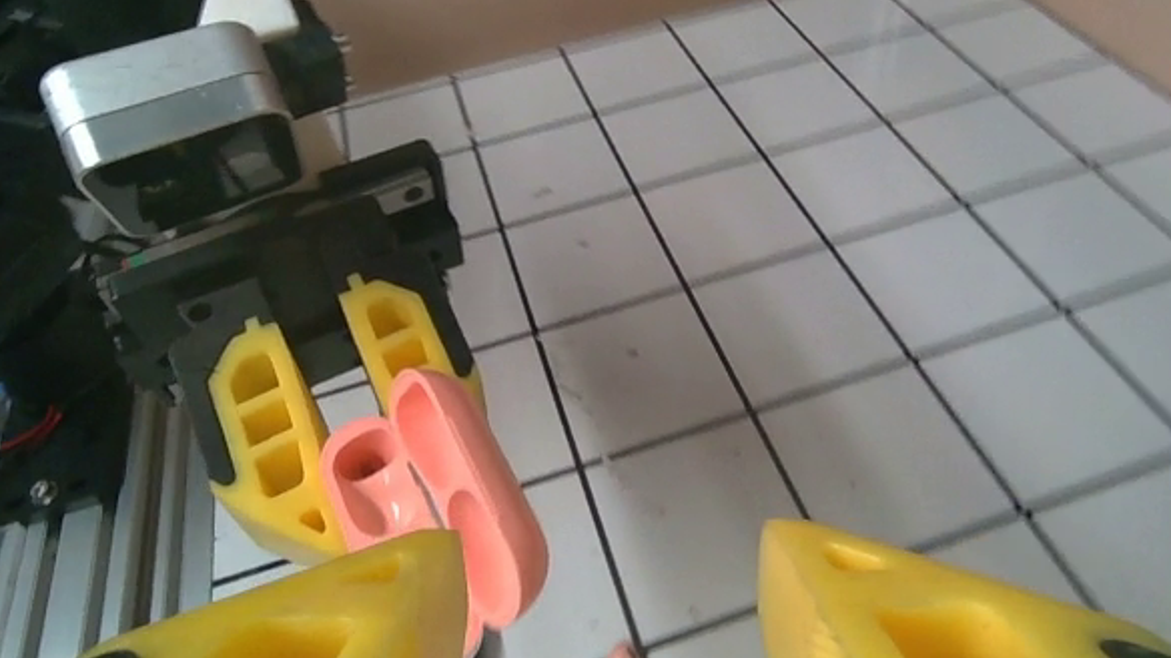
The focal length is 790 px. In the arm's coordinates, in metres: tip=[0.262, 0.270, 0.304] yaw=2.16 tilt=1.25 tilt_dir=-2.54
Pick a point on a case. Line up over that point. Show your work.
Case: pixel (452, 486)
Going straight down, the gripper lands: below the picture
Offset right in the picture: about -0.035 m
Offset up in the picture: about 0.046 m
Picture right, in the arm's axes = (cos(yaw), sin(yaw)) = (cos(2.16), sin(2.16)) = (-0.556, 0.831)
Picture up, in the arm's axes = (-sin(yaw), cos(yaw)) = (-0.831, -0.556)
Move = offset right * picture right + offset up * picture up = -0.035 * (-0.556, 0.831) + 0.046 * (-0.831, -0.556) = (-0.019, -0.055) m
New position = tip + move = (0.262, 0.270) + (-0.019, -0.055) = (0.243, 0.215) m
Length of the move = sqrt((-0.019)^2 + (-0.055)^2) = 0.058 m
Lined up before the move (within 0.02 m)? 0.058 >= 0.02, so no
